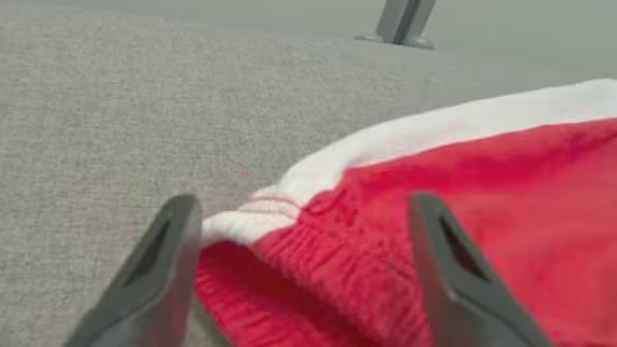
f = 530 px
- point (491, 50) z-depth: 0.661 meters
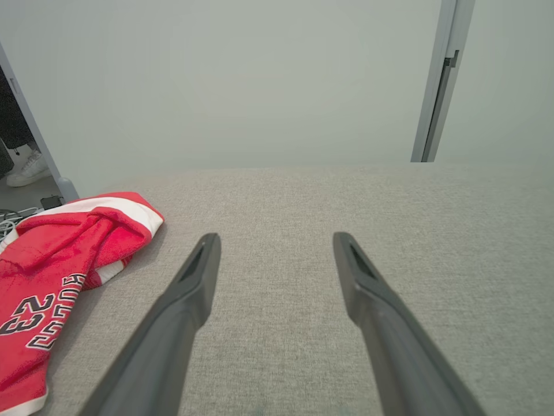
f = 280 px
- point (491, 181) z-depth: 0.356 meters
